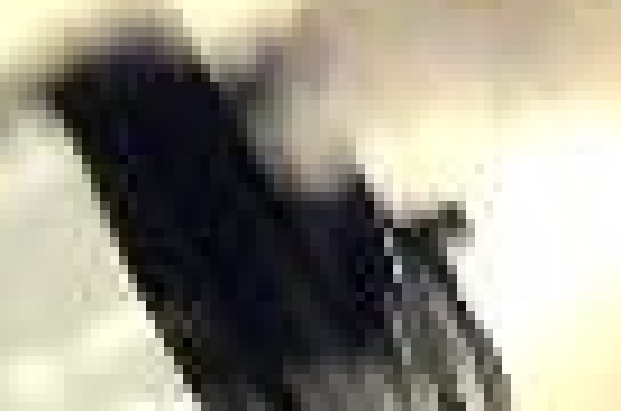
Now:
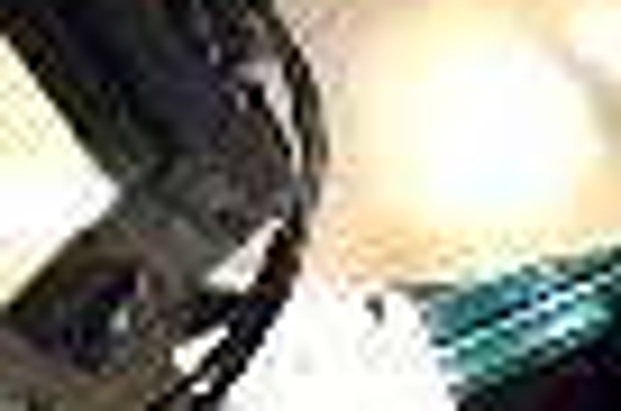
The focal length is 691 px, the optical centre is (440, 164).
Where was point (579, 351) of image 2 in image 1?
out of view
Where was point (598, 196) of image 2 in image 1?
out of view
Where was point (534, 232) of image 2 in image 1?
out of view
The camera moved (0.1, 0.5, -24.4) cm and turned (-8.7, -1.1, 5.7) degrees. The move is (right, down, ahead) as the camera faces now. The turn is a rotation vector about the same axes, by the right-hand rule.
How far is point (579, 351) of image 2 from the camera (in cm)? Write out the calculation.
Same point in image 1: out of view, so can't triangulate
Estimated depth ≈ 50.8 cm
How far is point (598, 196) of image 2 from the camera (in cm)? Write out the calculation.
Same point in image 1: out of view, so can't triangulate
Estimated depth ≈ 36.1 cm
